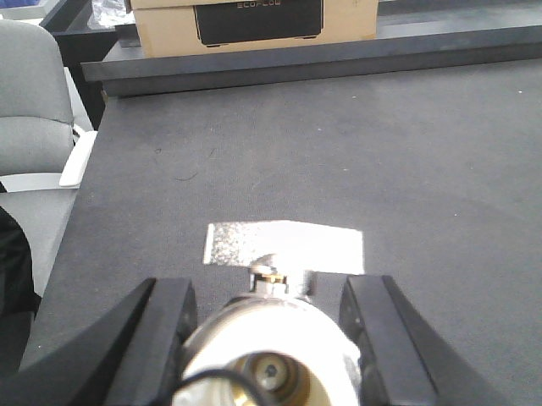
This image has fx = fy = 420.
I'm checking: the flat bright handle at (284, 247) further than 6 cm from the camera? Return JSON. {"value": true}
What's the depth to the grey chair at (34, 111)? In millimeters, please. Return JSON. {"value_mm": 1054}
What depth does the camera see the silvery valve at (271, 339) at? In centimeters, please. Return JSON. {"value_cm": 9.3}
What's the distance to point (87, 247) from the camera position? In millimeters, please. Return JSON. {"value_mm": 597}
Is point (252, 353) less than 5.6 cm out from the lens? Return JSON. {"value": false}
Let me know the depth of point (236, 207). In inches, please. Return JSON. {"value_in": 25.1}
